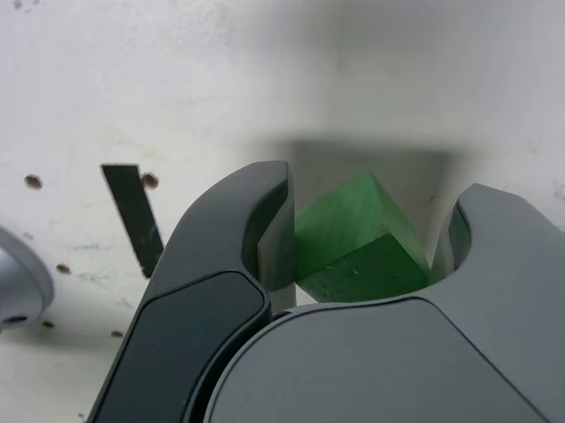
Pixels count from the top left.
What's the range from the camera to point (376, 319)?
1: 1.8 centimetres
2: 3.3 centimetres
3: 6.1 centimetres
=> 3
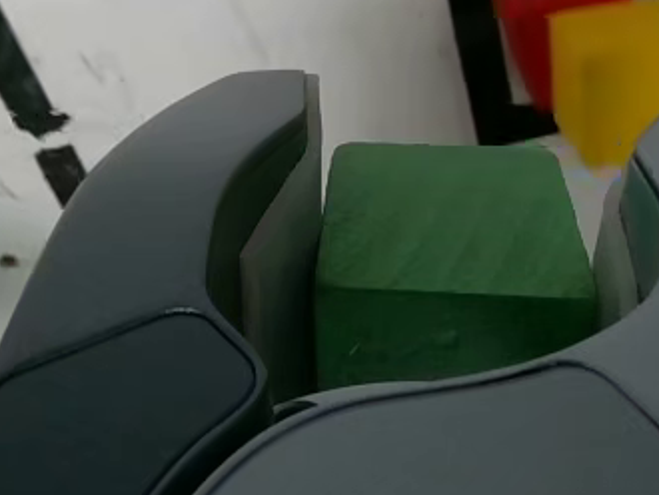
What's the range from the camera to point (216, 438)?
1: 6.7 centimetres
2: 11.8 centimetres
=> 1
